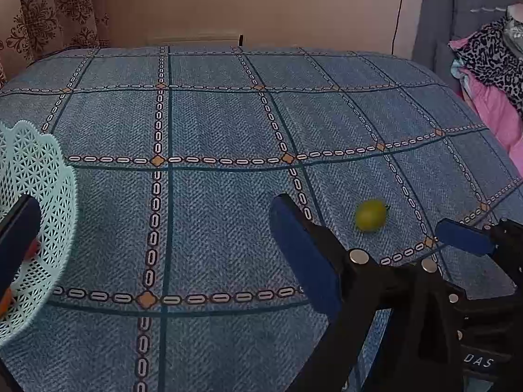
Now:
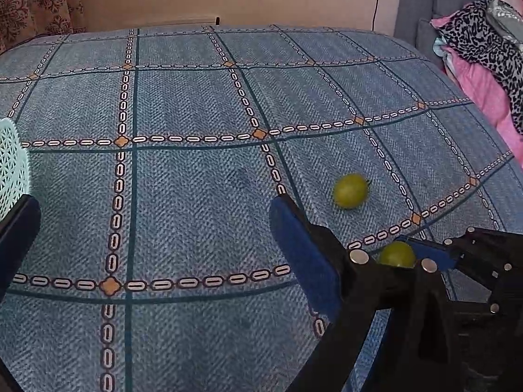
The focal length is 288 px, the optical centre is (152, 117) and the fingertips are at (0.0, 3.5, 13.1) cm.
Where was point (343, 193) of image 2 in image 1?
[363, 217]
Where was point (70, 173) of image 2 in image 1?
[107, 190]
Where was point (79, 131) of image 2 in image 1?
[115, 148]
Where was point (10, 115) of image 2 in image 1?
[44, 128]
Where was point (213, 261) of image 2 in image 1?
[243, 278]
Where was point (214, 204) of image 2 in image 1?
[246, 224]
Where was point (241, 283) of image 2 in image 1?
[268, 299]
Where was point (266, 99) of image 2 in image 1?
[294, 124]
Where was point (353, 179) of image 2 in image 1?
[373, 204]
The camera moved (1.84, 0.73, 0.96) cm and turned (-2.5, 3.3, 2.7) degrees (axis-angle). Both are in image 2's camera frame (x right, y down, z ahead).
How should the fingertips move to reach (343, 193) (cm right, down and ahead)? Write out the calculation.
Match in image 1: (363, 217)
Lens distortion: too large to triangulate
Depth by eye: about 17.7 cm
Right of the camera: about 14.5 cm
Down from the camera: about 5.7 cm
From the fingertips = (right, down, depth) - fingertips = (14.5, 5.7, 17.7) - (0.0, 3.5, 13.1) = (14.5, 2.2, 4.6) cm
Would closing now pinch that exact spot? no
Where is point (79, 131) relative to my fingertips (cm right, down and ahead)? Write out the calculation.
Match in image 1: (115, 148)
Lens distortion: too large to triangulate
Depth by eye: about 26.8 cm
Right of the camera = (x - centre x) * depth / focal length = (79 - 152) * 26.8 / 288 = -6.8 cm
Down from the camera = (y - centre y) * depth / focal length = (131 - 117) * 26.8 / 288 = 1.3 cm
From the fingertips = (right, down, depth) - fingertips = (-6.8, 1.3, 26.8) - (0.0, 3.5, 13.1) = (-6.8, -2.2, 13.7) cm
Would closing now pinch that exact spot? no
